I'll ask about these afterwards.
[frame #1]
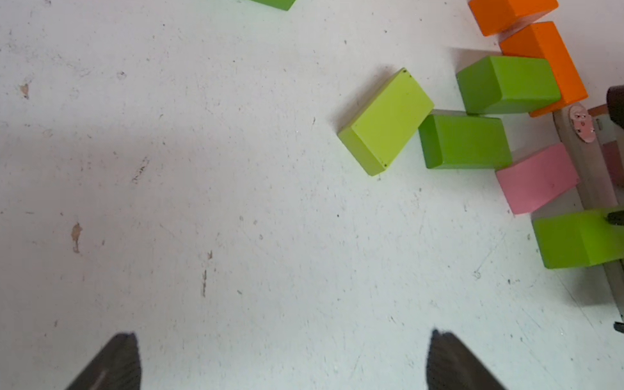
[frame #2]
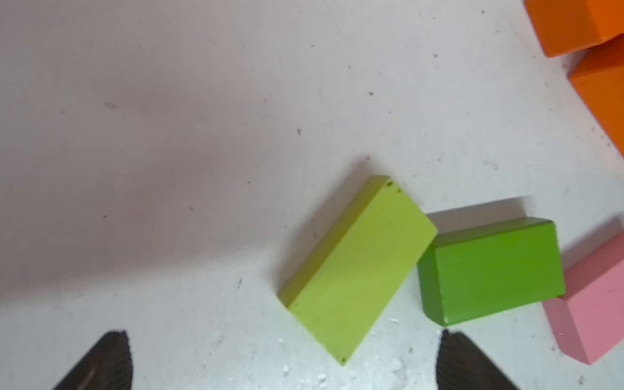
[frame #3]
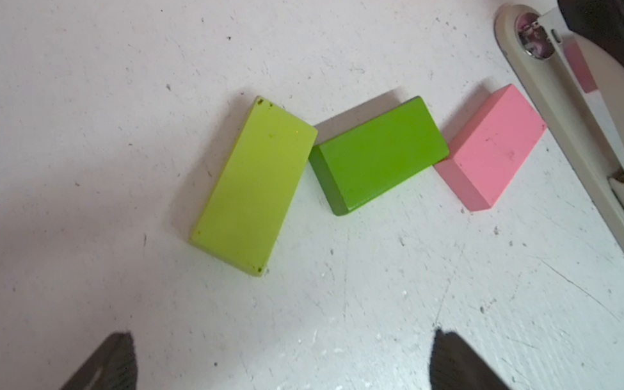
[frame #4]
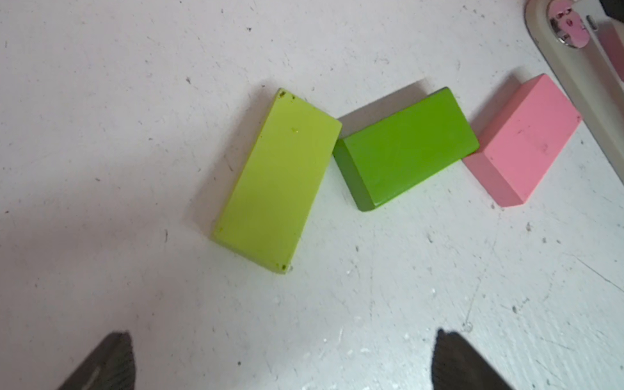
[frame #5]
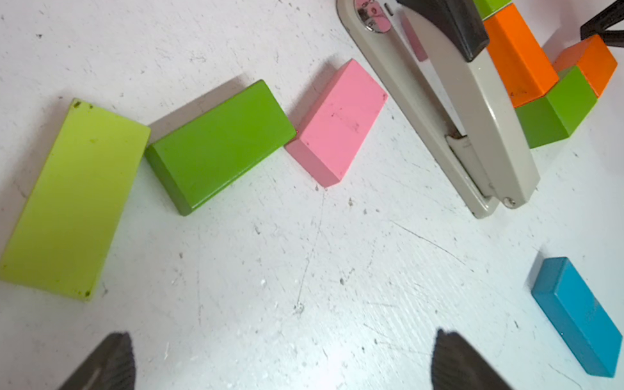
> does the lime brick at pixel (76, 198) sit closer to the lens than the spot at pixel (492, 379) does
no
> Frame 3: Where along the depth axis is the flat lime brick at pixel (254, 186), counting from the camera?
about 165 mm
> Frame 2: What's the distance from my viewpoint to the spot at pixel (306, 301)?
about 160 mm
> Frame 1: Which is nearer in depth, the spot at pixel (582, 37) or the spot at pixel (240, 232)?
the spot at pixel (240, 232)
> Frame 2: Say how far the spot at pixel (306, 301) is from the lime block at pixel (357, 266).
about 22 mm
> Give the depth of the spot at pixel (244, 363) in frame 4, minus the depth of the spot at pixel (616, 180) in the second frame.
-64 mm
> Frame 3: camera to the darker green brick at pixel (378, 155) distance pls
about 187 mm
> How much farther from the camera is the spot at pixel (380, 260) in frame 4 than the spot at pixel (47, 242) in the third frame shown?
36 mm
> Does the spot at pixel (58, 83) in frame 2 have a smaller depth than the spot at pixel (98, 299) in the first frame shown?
yes
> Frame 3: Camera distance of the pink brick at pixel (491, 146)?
about 211 mm
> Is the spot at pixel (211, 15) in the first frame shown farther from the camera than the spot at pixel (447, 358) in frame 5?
yes
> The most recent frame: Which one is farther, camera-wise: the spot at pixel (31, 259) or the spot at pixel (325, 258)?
the spot at pixel (325, 258)
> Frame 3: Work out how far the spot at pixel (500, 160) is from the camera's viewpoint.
about 212 mm
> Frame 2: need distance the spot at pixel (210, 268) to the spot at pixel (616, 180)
about 198 mm
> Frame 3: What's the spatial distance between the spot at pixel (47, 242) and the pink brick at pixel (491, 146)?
about 192 mm
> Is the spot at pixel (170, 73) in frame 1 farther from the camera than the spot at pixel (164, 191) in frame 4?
yes
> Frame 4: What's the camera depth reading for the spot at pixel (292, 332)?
about 168 mm
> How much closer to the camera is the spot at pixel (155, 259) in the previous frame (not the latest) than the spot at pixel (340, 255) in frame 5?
56 mm
